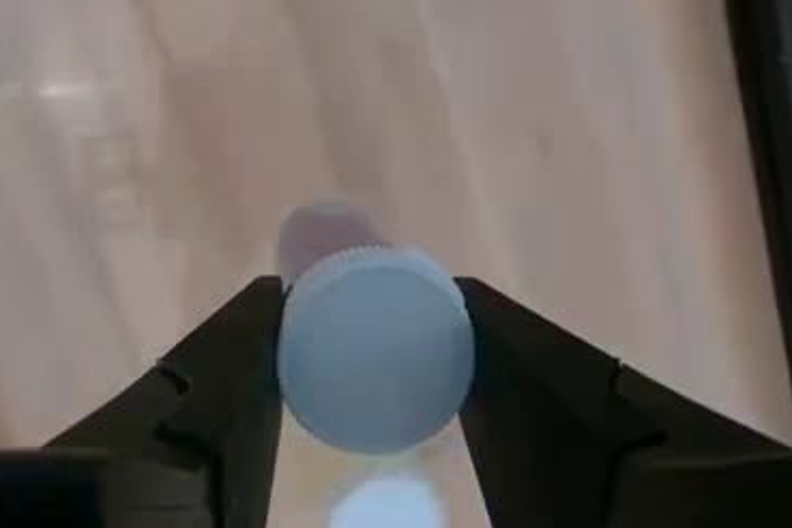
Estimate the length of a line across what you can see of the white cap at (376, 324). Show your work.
Physical span ~ 2.8 cm
Edges: (376, 247), (376, 453)
Span in the image = 453 - 247 = 206 px
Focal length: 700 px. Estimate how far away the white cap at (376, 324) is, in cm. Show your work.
Distance from the camera = focal length * physical span / span in the image = 700 * 2.8 / 206 = 9.5 cm
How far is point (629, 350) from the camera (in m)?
0.225
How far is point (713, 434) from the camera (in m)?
0.061
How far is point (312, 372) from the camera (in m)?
0.094
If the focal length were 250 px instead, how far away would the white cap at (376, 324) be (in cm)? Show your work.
Distance from the camera = focal length * physical span / span in the image = 250 * 2.8 / 206 = 3.4 cm
